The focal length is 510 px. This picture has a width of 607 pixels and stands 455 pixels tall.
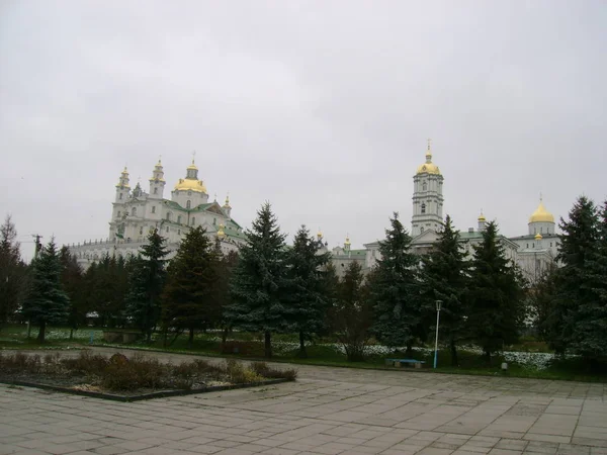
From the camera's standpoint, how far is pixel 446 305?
2536cm

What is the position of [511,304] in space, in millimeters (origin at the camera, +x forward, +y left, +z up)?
(24828, -10198, -3796)

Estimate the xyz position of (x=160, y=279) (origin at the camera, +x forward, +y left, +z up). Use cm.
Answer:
(3650, 1032, -376)

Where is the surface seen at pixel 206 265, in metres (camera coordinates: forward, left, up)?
(32.78, 6.26, -2.46)

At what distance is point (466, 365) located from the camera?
25500mm

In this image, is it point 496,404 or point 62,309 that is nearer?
point 496,404

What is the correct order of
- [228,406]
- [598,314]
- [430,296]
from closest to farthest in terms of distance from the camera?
1. [228,406]
2. [598,314]
3. [430,296]

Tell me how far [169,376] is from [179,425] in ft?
17.4

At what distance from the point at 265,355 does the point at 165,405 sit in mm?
18176

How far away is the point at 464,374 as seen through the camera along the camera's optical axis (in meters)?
21.3

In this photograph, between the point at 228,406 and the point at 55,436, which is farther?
the point at 228,406

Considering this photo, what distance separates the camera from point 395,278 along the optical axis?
87.8 feet

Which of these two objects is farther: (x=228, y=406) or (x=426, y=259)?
(x=426, y=259)

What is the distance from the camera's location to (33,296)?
3362cm

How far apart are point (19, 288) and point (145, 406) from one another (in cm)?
2322

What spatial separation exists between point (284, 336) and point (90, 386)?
25581mm

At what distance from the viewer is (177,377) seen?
44.0 ft

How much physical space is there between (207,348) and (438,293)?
52.7ft

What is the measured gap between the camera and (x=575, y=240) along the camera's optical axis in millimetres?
23562

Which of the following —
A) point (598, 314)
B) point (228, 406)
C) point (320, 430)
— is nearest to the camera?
point (320, 430)

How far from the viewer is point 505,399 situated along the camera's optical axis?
13.4 m

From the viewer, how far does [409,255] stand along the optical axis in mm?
27453

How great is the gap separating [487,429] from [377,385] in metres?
7.26
